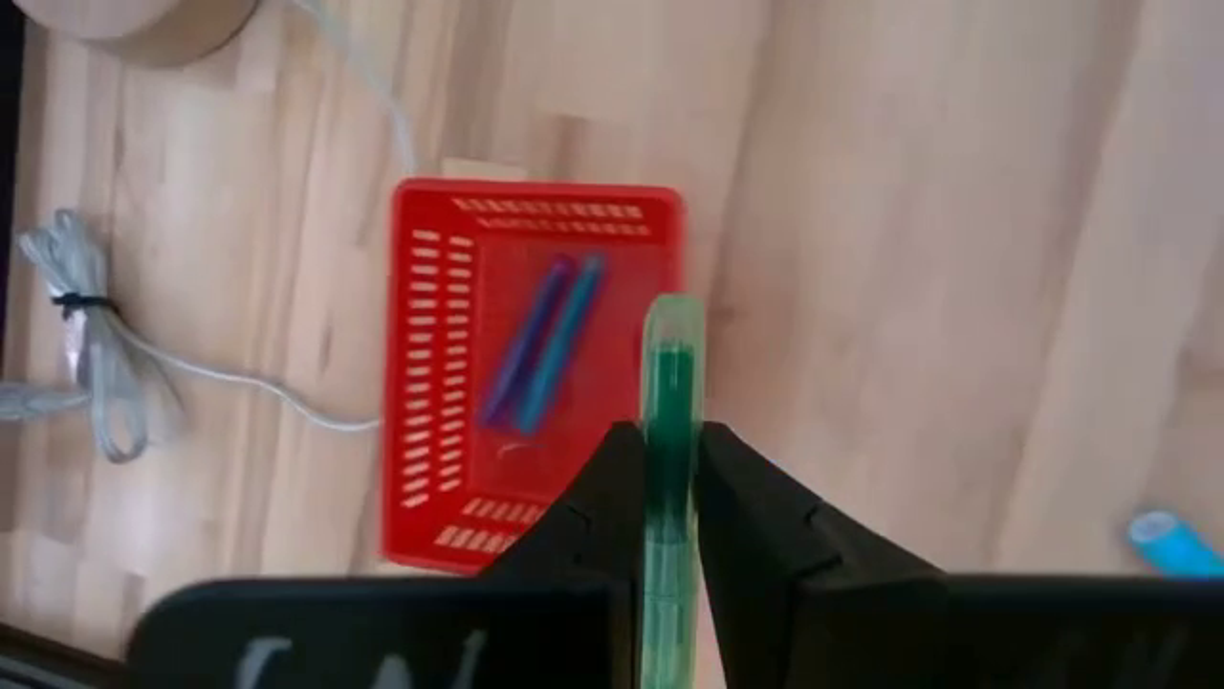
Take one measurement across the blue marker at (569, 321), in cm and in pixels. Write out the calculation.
Physical size ≈ 8.8 cm
Edges: (523, 433), (596, 256)
Apparent size = √((596 - 523)² + (433 - 256)²) = 191 px
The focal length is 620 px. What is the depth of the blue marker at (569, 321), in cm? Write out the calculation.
Depth = focal length × physical size / apparent size = 620 × 8.8 / 191 = 28.6 cm
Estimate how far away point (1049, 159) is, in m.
0.246
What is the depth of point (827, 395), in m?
0.269
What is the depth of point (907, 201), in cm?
25.7
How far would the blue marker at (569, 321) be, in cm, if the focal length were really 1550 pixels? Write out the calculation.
Depth = focal length × physical size / apparent size = 1550 × 8.8 / 191 = 71.4 cm
